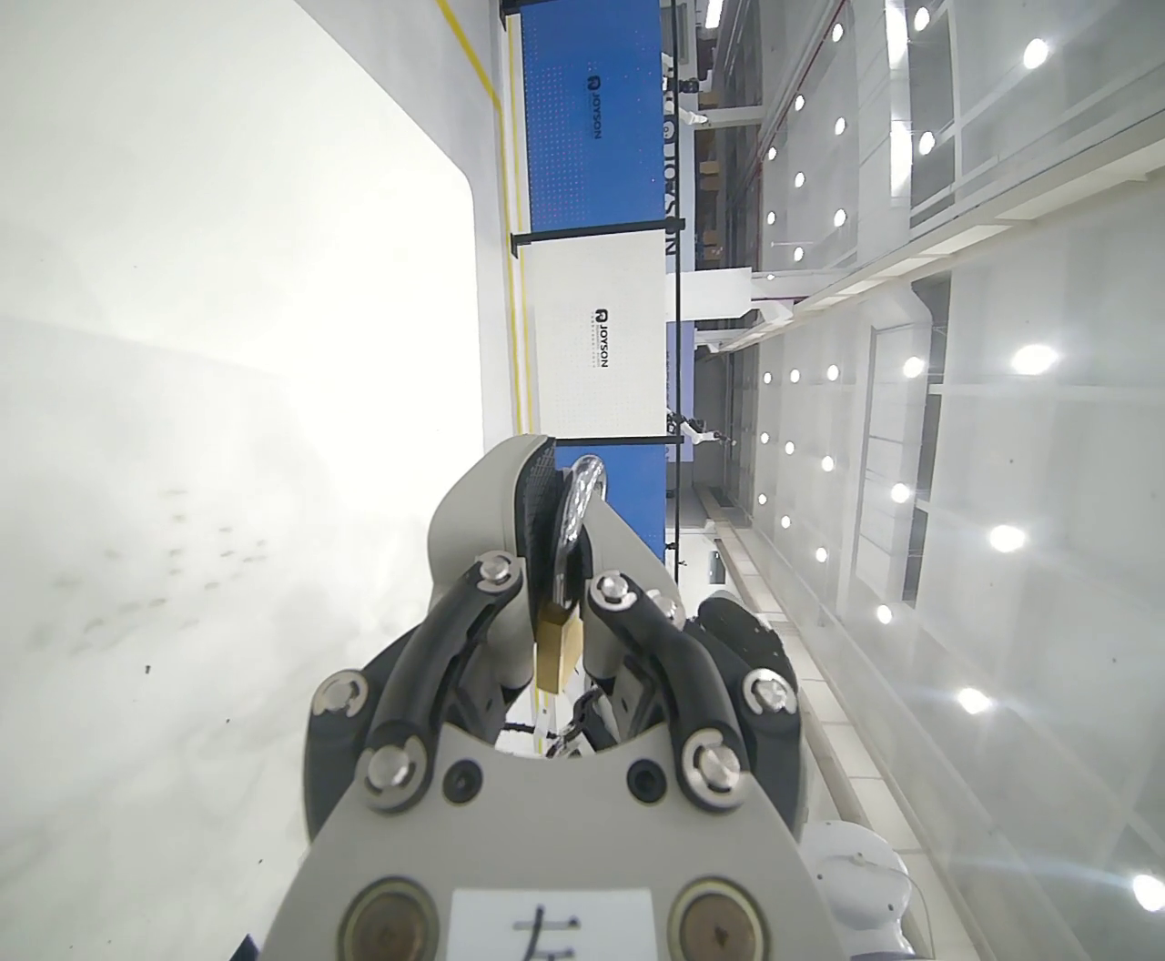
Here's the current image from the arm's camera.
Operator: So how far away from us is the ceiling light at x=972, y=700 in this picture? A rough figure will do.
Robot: about 551 cm
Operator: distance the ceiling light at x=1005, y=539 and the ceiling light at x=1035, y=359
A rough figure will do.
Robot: about 225 cm
